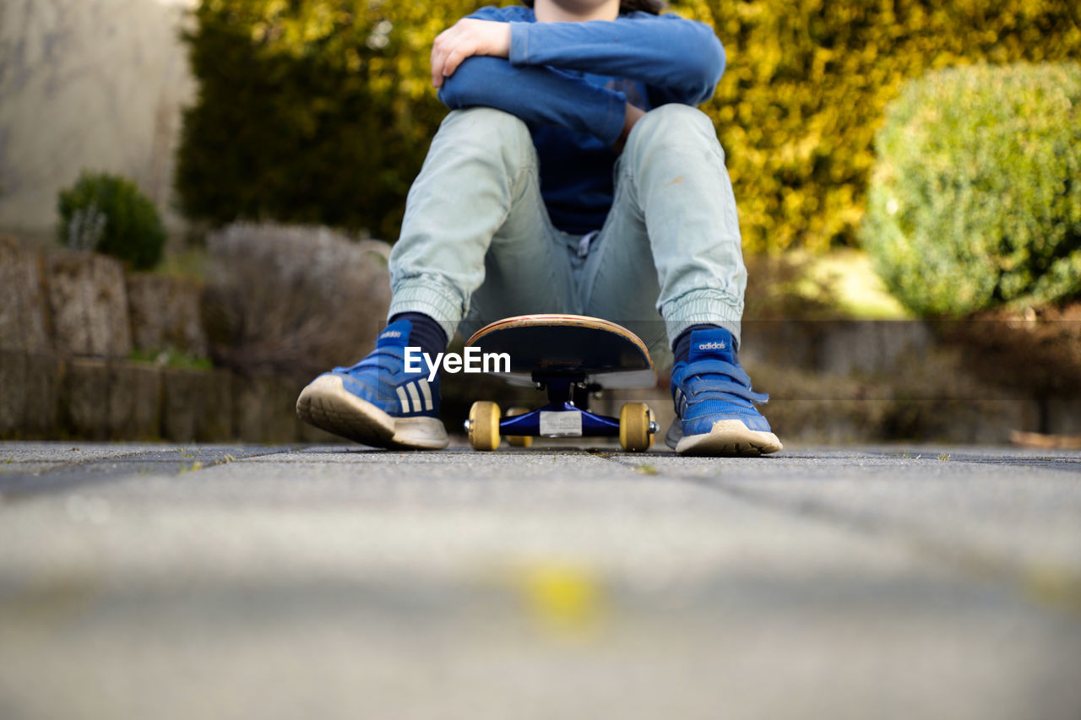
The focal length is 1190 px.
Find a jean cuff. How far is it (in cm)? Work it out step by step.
Location: (702, 314)
Opposite edges: (663, 315), (741, 311)
Apparent span = sqrt((741 - 663)^2 + (315 - 311)^2) = 78 px
Physical span ≈ 8.7 cm
Depth = focal length * physical span / apparent span = 1190 * 8.7 / 78 = 132.7 cm
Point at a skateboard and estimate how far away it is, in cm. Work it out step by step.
Location: (563, 380)
Opposite edges: (487, 373), (654, 381)
Apparent span = sqrt((654 - 487)^2 + (381 - 373)^2) = 167 px
Physical span ≈ 20.0 cm
Depth = focal length * physical span / apparent span = 1190 * 20.0 / 167 = 142.5 cm
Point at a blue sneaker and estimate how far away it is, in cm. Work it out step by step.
Location: (378, 399)
Opposite edges: (301, 395), (438, 401)
Apparent span = sqrt((438 - 301)^2 + (401 - 395)^2) = 137 px
Physical span ≈ 14.7 cm
Depth = focal length * physical span / apparent span = 1190 * 14.7 / 137 = 127.7 cm
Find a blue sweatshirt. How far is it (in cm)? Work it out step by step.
Location: (586, 93)
Opposite edges: (452, 108), (720, 43)
Apparent span = sqrt((720 - 452)^2 + (108 - 43)^2) = 276 px
Physical span ≈ 33.9 cm
Depth = focal length * physical span / apparent span = 1190 * 33.9 / 276 = 146.2 cm
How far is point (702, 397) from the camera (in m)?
1.250
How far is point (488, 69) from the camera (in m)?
1.417
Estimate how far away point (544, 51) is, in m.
1.424
